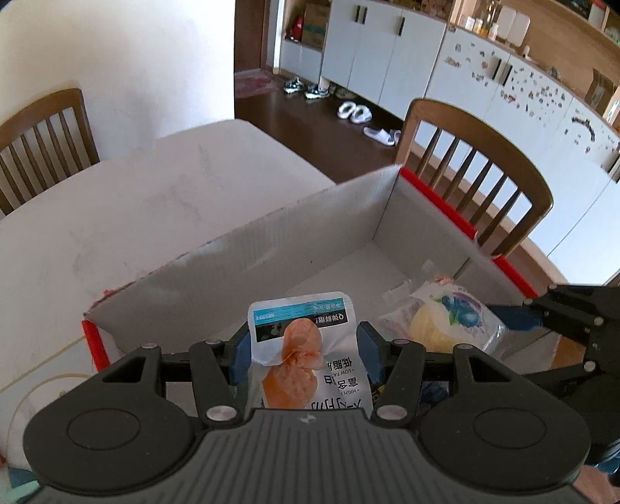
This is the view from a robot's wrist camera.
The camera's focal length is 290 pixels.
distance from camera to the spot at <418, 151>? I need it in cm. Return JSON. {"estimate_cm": 181.4}
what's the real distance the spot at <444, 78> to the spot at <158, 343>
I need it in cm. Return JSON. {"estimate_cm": 191.2}
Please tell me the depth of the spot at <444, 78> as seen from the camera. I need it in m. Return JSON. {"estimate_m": 1.385}
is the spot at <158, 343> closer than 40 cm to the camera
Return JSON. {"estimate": true}
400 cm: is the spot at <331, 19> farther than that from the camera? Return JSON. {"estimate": false}
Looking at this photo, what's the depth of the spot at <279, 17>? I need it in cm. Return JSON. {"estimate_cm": 203.5}
